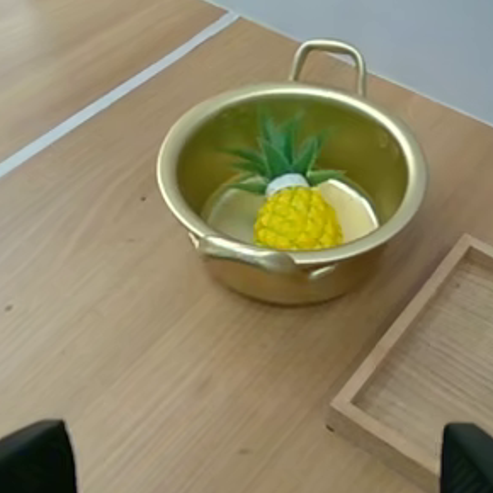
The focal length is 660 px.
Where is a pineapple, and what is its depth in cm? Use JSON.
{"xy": [296, 218], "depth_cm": 39.7}
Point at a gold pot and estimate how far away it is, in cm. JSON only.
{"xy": [368, 145], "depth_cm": 45.9}
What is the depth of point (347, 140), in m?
0.468
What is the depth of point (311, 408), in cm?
38.1
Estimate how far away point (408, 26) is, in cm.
54.1
